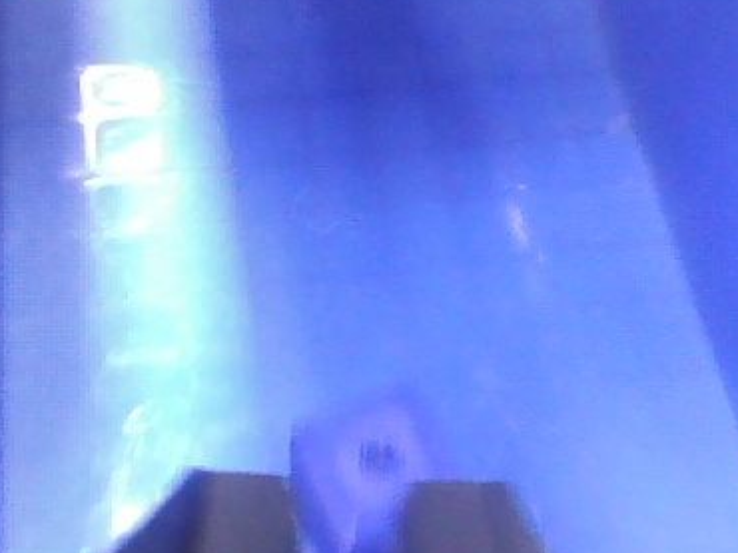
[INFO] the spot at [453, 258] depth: 0.43 meters
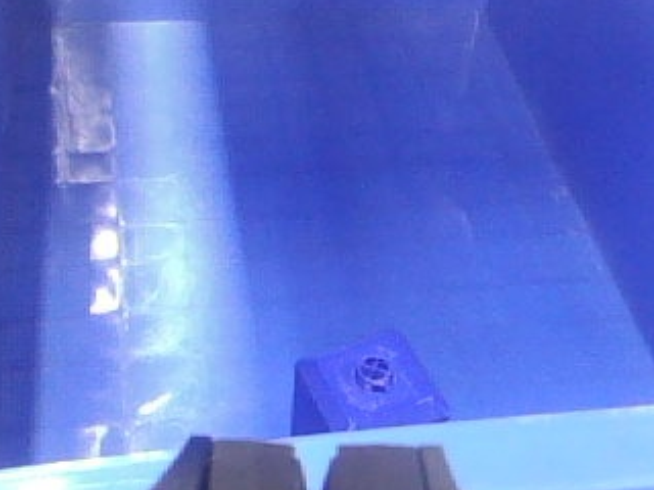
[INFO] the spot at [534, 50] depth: 0.61 meters
